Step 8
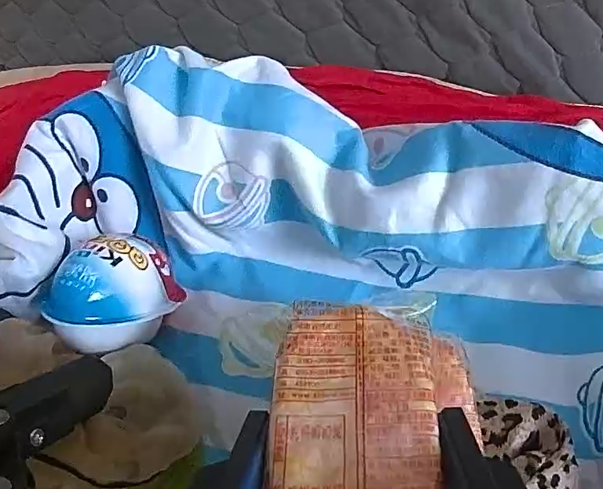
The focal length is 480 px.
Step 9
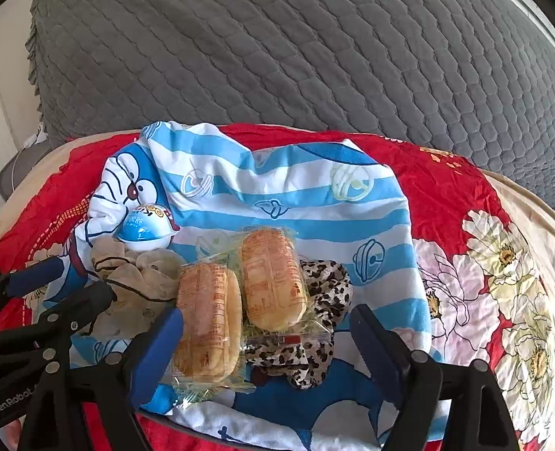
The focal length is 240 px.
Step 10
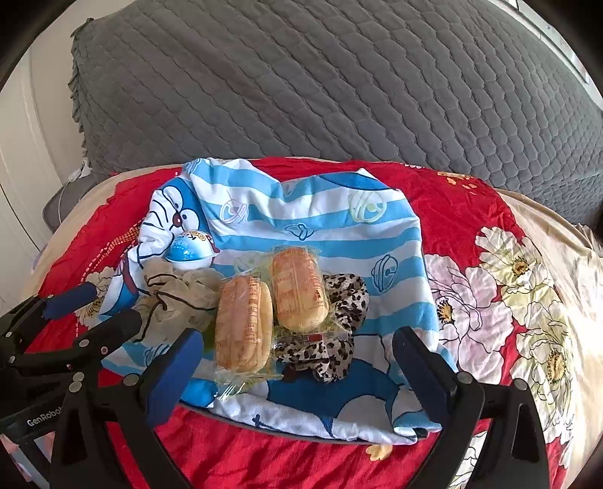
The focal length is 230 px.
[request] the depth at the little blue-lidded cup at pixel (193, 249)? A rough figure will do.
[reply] About 0.21 meters.
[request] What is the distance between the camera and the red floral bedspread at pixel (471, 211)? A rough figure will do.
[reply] About 0.27 meters.
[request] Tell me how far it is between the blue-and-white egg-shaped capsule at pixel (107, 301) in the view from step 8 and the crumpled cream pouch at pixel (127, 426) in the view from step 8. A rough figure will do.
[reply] About 0.05 meters.
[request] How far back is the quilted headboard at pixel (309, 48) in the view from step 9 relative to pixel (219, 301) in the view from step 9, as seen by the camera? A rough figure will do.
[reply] About 0.22 meters.
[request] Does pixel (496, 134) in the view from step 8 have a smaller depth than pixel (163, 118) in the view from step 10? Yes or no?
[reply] Yes.
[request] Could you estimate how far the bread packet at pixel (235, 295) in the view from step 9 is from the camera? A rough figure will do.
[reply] About 0.13 meters.
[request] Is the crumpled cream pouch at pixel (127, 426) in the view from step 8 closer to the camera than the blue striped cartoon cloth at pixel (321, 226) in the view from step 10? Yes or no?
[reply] Yes.
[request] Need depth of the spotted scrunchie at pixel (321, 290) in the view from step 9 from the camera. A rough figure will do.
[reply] About 0.16 meters.
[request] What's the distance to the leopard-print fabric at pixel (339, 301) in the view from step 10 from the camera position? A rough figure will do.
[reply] About 0.18 meters.
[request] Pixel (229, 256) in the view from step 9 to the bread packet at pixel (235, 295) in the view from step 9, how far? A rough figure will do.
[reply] About 0.03 meters.
